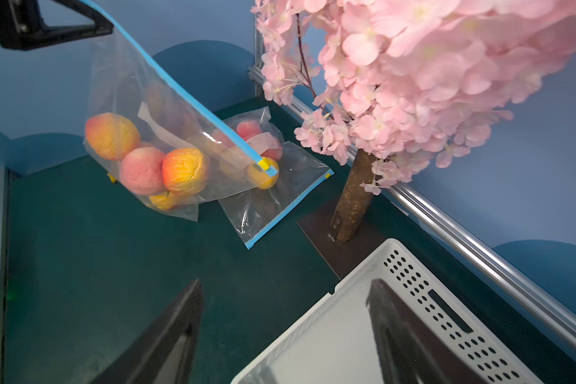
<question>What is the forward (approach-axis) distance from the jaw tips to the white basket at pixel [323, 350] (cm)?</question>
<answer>Around 14.8 cm forward.</answer>
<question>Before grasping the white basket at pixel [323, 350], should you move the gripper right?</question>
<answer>Yes</answer>
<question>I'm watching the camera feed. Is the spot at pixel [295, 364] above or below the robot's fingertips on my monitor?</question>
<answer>The spot at pixel [295, 364] appears below the robot's fingertips in the camera image.</answer>
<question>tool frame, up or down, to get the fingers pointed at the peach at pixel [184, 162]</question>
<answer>The gripper should go down.</answer>
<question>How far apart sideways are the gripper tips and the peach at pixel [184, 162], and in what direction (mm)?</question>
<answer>Estimate: 161 mm left.</answer>
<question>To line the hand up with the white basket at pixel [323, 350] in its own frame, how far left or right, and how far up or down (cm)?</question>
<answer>It's 6.7 cm right and 32.8 cm down.</answer>
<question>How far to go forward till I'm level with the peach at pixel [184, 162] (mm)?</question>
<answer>274 mm from the fingertips.</answer>
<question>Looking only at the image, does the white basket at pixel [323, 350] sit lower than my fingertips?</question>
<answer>Yes.</answer>
